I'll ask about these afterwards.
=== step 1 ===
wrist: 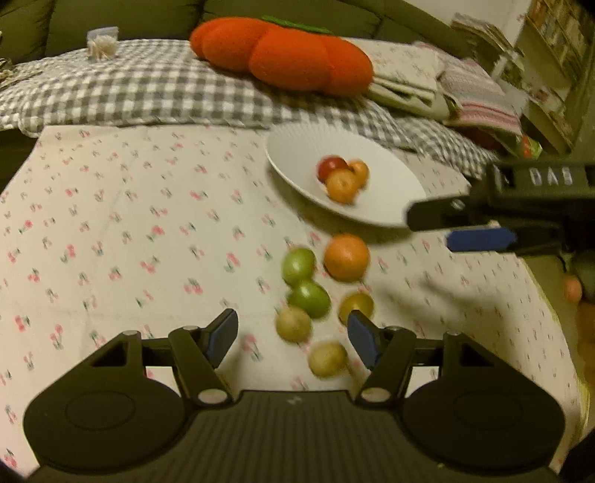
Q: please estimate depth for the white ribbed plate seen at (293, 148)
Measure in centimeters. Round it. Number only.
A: 34
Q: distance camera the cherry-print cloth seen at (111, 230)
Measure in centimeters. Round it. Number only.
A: 21
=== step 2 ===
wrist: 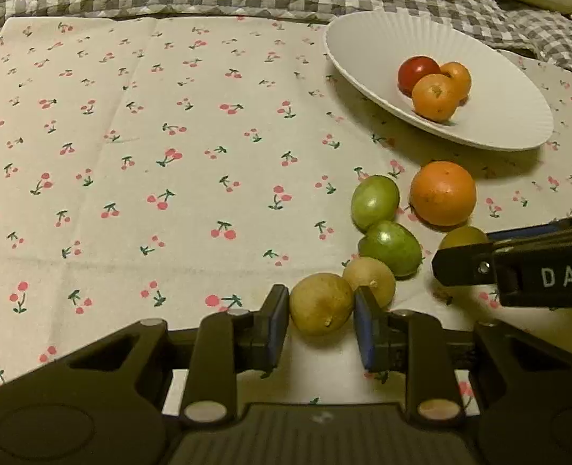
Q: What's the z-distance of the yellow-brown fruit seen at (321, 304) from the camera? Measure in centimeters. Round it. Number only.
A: 14
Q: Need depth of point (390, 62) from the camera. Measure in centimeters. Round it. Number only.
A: 33
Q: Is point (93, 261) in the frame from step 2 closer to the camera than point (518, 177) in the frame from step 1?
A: No
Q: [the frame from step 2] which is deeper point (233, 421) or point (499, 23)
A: point (499, 23)
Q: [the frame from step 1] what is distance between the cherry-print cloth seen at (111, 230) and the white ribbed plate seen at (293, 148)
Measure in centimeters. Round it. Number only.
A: 24
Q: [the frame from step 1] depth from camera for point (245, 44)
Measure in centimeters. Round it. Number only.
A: 33
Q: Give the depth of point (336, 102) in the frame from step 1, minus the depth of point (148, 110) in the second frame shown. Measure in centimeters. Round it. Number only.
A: 18
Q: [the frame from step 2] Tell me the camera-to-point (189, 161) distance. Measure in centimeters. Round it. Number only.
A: 24
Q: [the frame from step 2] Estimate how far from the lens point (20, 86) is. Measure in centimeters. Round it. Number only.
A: 27
